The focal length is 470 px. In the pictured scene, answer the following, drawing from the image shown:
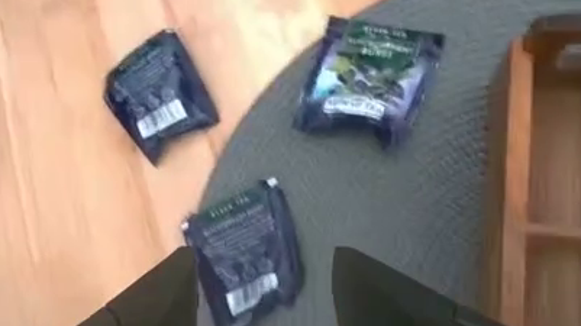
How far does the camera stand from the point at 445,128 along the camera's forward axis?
0.855 feet

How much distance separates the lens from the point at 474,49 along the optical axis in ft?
0.883

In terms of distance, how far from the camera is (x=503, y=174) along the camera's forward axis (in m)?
0.209

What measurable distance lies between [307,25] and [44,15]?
204 millimetres

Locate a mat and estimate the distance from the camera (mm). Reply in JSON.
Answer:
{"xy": [374, 206], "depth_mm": 256}

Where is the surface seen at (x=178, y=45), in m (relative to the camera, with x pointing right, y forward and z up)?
(-0.071, 0.294, 0.074)

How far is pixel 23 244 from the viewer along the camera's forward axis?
0.290 meters

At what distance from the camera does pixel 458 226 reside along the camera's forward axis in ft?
0.808

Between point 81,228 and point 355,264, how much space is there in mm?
240

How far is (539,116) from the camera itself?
245 mm

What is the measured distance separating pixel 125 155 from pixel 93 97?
5.2cm

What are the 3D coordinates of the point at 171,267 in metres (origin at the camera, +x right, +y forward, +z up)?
(-0.023, 0.088, -0.020)

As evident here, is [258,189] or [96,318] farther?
[258,189]

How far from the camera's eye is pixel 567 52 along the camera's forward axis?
0.235 meters

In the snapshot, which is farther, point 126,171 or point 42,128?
point 42,128

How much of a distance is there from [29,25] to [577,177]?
0.364 meters

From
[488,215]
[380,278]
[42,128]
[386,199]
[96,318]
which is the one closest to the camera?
[96,318]

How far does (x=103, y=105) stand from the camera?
307 mm
